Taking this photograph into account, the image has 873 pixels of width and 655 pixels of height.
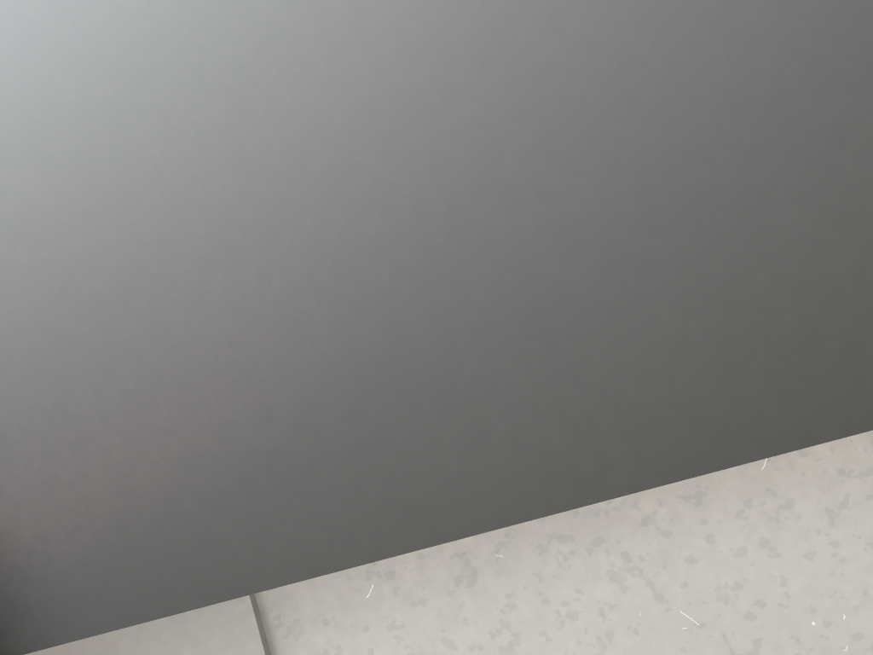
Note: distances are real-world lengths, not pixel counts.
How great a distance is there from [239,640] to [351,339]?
0.896 ft

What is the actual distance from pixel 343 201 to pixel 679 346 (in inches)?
5.36

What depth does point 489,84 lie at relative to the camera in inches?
19.92

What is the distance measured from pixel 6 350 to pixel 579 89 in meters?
0.142

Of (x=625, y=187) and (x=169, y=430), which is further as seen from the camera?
(x=169, y=430)

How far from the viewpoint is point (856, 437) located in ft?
2.872

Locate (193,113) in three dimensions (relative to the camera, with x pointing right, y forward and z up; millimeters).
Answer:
(-49, 485, 43)

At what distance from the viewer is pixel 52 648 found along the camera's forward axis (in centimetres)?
82.6

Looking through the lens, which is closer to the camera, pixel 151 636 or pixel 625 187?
pixel 625 187

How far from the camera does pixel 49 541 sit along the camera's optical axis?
2.043 feet

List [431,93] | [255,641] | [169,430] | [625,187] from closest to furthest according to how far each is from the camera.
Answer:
1. [431,93]
2. [625,187]
3. [169,430]
4. [255,641]

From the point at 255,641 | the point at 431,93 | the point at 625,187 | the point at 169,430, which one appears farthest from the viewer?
the point at 255,641

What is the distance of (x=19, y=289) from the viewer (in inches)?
20.52

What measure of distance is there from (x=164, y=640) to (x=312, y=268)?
312 mm

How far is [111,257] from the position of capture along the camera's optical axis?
1.708 feet

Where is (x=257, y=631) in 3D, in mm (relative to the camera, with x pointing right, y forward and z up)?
(-62, 828, -105)

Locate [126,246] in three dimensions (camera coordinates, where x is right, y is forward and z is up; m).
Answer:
(-0.067, 0.519, 0.017)

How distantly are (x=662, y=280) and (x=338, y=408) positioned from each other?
8.8 centimetres

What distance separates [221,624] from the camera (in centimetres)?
83.0

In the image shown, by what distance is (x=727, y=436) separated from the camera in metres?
0.684

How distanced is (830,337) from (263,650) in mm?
265

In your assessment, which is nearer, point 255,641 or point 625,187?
point 625,187

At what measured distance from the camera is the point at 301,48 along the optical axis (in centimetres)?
47.7
